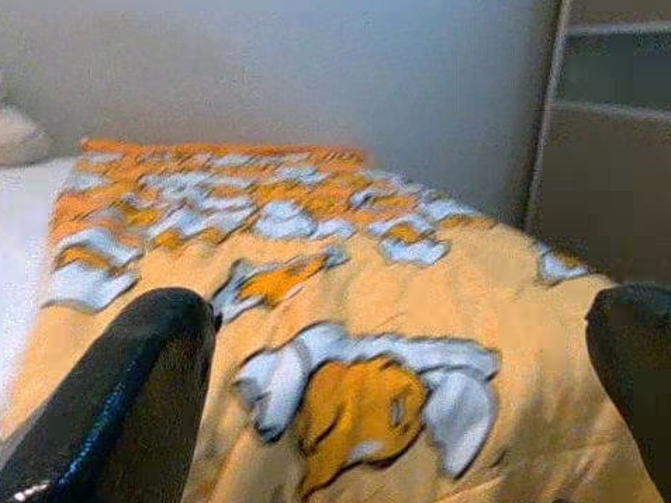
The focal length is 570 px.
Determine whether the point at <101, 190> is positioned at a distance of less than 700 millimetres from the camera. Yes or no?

no

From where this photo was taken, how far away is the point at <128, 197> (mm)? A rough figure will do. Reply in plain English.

The camera is 1084 millimetres from the point at <128, 197>.

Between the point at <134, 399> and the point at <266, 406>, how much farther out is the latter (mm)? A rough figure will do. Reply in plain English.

Just about 466 millimetres.

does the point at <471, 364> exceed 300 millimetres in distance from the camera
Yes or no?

yes

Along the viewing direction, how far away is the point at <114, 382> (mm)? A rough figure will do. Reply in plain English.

Its depth is about 69 millimetres.

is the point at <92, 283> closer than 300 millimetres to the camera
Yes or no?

no

